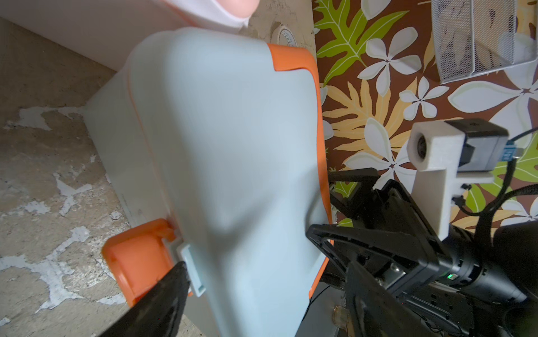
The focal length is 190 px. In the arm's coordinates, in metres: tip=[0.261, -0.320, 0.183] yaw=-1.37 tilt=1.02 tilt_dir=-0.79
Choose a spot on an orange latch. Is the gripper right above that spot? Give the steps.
Orange latch: pixel (136, 263)
Going straight down, the gripper lands at: (246, 264)
Error right in the picture ≈ -0.038 m
Error up in the picture ≈ 0.004 m
Picture right, in the arm's axes = (cos(yaw), sin(yaw)) = (cos(-1.37), sin(-1.37)) = (0.199, -0.980)
Picture up, in the arm's axes = (-sin(yaw), cos(yaw)) = (0.980, 0.199)
Move = error right * picture right + error up * picture up = -0.038 * (0.199, -0.980) + 0.004 * (0.980, 0.199) = (-0.004, 0.038) m
New position = tip + move = (0.261, -0.320) + (-0.004, 0.038) = (0.257, -0.282) m
Distance to move = sqrt((-0.004)^2 + 0.038^2) = 0.038 m
Lined up (within 0.02 m)? 0.038 >= 0.02, so no
